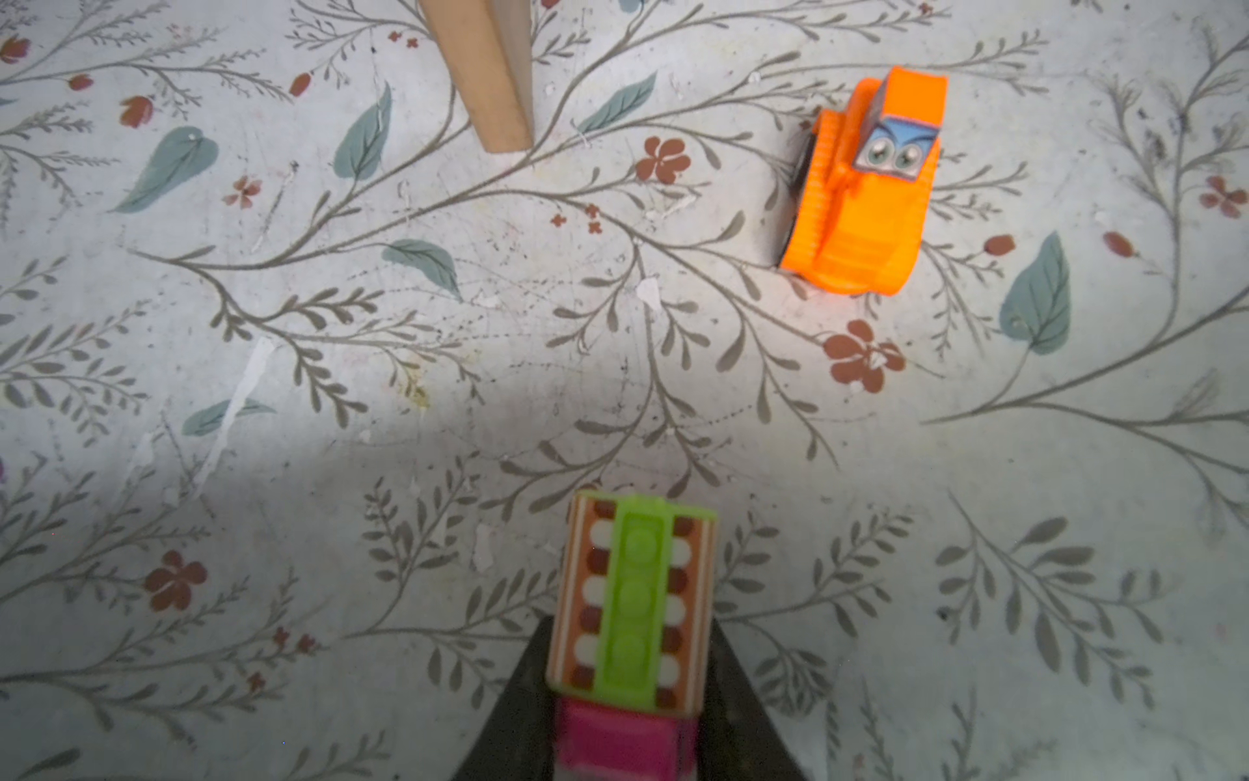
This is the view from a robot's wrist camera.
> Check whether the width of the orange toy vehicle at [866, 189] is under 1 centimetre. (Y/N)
N
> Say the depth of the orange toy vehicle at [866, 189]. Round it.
about 10 centimetres
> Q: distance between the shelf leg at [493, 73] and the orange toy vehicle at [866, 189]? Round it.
about 9 centimetres
